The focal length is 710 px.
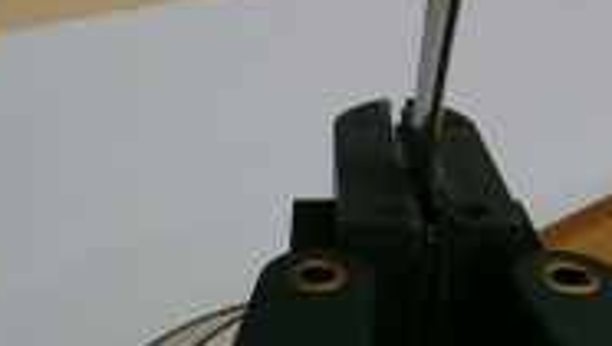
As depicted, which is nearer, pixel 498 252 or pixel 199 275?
pixel 498 252

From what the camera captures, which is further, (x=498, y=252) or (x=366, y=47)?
(x=366, y=47)

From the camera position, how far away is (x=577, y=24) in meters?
0.47

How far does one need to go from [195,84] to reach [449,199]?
29.4 centimetres

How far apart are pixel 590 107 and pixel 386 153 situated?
339 mm

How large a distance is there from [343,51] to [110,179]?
6.28 inches

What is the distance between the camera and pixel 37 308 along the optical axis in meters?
0.26

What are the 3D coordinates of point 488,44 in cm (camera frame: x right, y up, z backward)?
(11.4, 8.0, -43.4)

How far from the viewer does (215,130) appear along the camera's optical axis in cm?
34.3

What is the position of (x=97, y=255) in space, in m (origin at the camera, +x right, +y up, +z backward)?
(-0.080, -0.031, -0.283)

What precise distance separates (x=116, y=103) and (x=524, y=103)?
219 millimetres

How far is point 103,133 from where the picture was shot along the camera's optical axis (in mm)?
332

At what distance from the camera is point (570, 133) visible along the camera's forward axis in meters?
0.38

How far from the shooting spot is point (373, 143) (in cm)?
10.5

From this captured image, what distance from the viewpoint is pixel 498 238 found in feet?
0.26

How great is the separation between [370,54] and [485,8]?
4.30 inches

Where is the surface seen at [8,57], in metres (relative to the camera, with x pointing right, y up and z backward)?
(-0.150, 0.059, -0.361)

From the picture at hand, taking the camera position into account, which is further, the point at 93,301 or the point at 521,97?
the point at 521,97

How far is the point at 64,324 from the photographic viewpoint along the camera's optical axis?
25.9 centimetres

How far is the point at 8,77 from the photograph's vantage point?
0.35 m

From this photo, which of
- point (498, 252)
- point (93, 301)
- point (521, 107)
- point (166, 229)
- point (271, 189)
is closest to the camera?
point (498, 252)

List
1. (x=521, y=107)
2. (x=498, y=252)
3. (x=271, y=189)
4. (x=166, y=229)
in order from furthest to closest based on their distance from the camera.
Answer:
(x=521, y=107) → (x=271, y=189) → (x=166, y=229) → (x=498, y=252)
